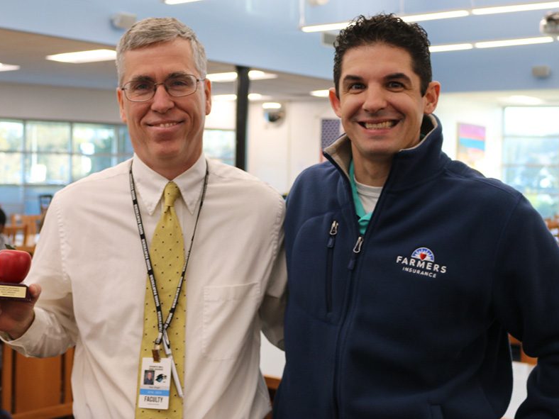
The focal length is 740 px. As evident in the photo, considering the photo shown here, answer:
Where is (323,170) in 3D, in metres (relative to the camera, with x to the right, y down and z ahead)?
(0.13, -0.11, 2.09)

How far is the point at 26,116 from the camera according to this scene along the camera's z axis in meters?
15.7

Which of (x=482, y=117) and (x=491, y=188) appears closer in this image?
(x=491, y=188)

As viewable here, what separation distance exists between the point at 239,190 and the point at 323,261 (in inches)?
15.2

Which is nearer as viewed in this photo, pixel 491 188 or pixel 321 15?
pixel 491 188

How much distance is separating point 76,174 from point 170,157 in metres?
15.6

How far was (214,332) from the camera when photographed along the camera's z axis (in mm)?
1907

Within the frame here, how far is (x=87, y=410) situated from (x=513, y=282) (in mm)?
1135

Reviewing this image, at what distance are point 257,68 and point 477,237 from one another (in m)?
10.4

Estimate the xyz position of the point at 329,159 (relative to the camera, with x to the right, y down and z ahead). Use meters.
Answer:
(0.13, -0.13, 1.90)

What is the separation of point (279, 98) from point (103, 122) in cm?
421

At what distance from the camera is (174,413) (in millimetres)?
1851

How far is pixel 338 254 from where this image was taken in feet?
5.95

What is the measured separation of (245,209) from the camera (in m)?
2.06

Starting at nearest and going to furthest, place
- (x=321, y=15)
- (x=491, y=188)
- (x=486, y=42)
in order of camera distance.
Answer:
(x=491, y=188) < (x=486, y=42) < (x=321, y=15)

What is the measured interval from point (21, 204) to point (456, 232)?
15.6 metres

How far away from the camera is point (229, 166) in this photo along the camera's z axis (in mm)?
2217

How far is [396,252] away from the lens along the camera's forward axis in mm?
1750

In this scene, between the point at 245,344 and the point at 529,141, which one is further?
the point at 529,141

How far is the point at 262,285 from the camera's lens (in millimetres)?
2015

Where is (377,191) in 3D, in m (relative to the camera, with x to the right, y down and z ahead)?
(0.25, -0.04, 1.86)

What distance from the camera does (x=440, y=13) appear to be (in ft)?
29.5

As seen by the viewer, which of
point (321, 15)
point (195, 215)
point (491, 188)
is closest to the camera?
point (491, 188)
